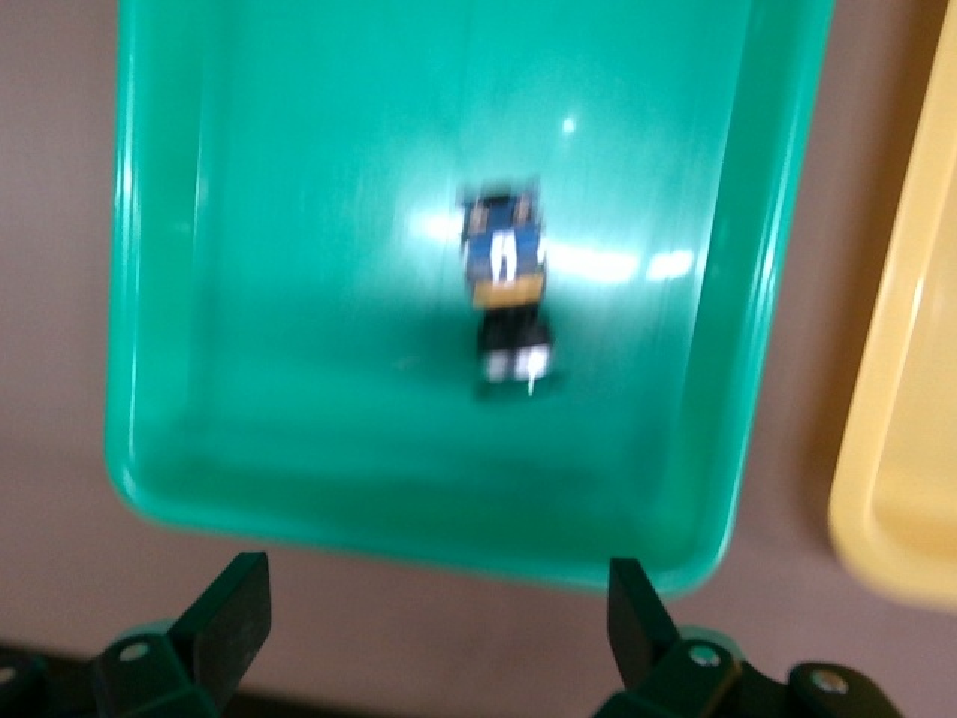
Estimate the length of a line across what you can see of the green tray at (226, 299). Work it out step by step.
Physical size ≈ 25.1 cm
Opposite edges: (113, 278), (773, 299)
Apparent size = √((773 − 113)² + (299 − 278)²) = 660 px
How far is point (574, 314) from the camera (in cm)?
23.8
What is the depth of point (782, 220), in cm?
20.5
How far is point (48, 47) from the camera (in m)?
0.241
